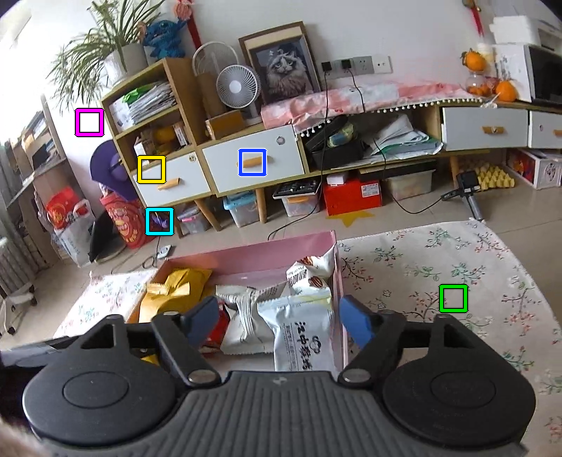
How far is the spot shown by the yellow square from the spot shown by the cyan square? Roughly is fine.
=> 294 millimetres
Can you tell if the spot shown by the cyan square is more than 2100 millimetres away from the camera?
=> No
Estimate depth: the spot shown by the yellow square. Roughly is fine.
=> 1007 millimetres
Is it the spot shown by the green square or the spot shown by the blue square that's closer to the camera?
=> The spot shown by the green square
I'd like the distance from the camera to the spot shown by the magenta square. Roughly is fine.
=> 1144 millimetres
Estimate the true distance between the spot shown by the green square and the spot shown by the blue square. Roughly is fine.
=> 837 millimetres
